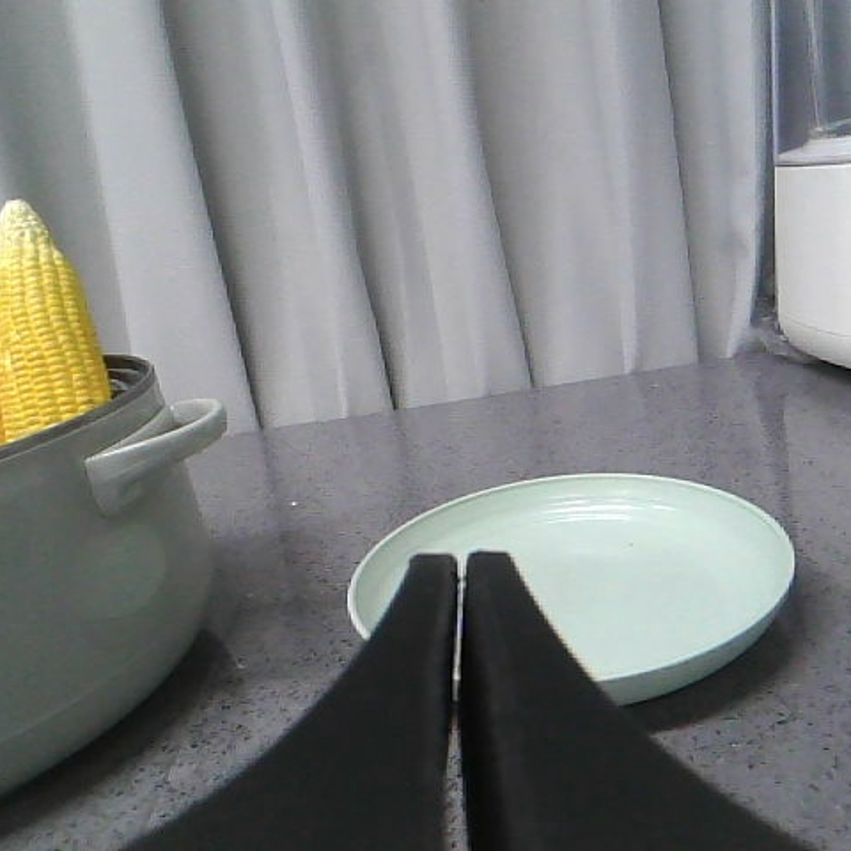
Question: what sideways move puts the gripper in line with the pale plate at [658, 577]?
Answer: 9.5 cm right.

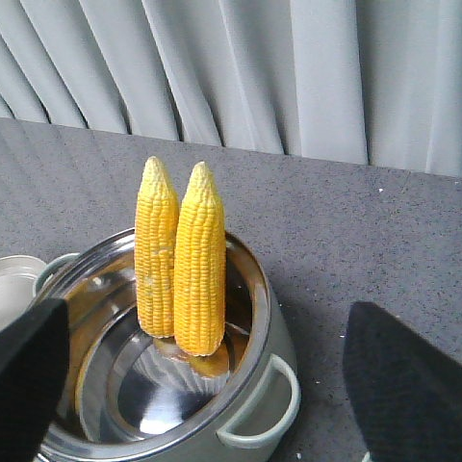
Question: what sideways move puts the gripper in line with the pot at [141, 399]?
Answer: 6.5 cm left.

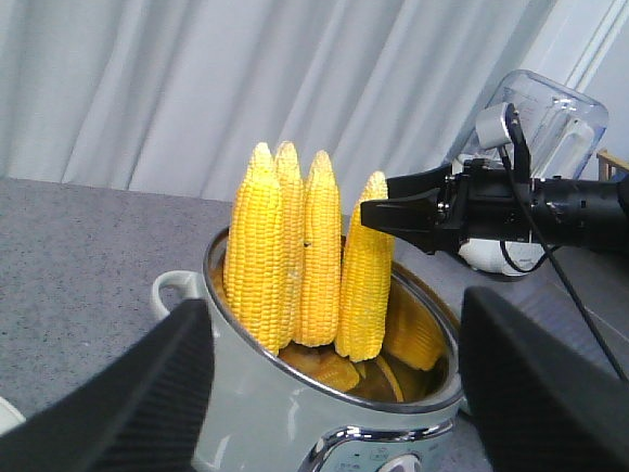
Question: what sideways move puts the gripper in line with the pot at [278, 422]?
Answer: 3.4 cm left.

